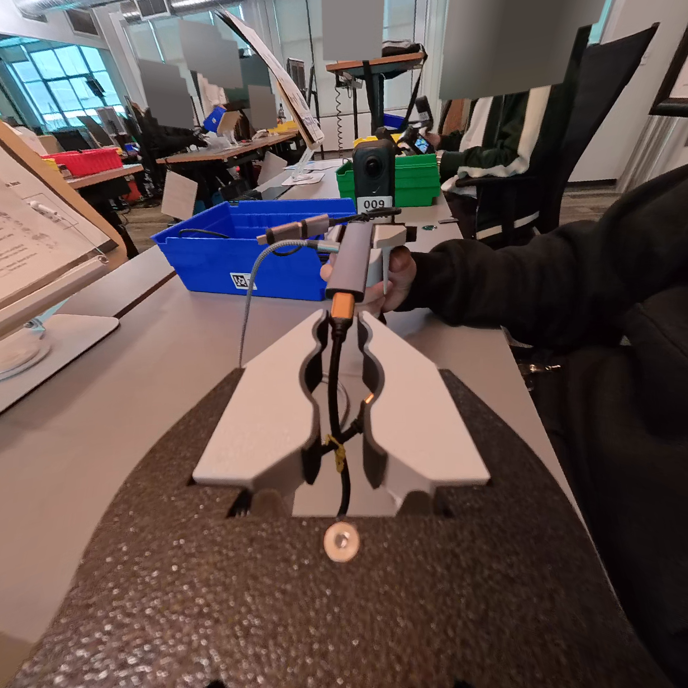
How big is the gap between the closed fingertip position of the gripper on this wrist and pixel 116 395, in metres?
0.332

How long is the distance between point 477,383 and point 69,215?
567mm

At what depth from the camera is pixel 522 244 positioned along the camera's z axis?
1111 millimetres

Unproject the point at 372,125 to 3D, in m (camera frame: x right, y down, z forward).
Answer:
(0.248, -1.901, 2.517)

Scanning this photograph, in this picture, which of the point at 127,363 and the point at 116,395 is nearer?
the point at 116,395

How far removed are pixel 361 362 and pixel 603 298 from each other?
28.8cm

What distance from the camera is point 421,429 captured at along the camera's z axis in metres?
0.075

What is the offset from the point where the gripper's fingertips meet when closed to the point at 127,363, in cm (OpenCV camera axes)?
(-28.7, 4.1, 22.9)

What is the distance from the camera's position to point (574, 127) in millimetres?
935

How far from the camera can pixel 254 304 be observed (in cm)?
47.3

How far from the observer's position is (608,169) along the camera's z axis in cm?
315.2

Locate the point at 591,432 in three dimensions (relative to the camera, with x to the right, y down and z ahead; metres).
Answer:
(0.224, 0.080, 0.262)

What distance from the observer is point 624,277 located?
31.7 centimetres

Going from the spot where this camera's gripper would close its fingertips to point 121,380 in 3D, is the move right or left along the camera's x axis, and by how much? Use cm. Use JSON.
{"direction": "left", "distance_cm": 27.6}

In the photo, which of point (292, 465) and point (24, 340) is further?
point (24, 340)

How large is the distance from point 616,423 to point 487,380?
0.345 ft

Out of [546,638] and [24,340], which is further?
[24,340]

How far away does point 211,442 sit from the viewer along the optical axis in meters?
0.071

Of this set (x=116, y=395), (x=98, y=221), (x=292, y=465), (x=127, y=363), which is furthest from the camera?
(x=98, y=221)

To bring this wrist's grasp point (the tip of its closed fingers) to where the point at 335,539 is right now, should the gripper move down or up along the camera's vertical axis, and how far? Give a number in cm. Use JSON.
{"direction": "down", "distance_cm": 4.9}

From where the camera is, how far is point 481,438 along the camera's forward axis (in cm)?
7.3

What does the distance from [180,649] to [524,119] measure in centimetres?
128.2

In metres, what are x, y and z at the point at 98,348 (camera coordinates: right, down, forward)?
(-0.353, 0.007, 0.416)

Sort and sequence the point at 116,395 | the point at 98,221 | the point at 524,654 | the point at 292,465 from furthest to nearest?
the point at 98,221 → the point at 116,395 → the point at 292,465 → the point at 524,654

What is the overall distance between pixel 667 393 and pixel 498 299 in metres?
0.174

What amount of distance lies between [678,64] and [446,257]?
1.880 ft

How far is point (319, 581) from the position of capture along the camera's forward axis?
0.045 m
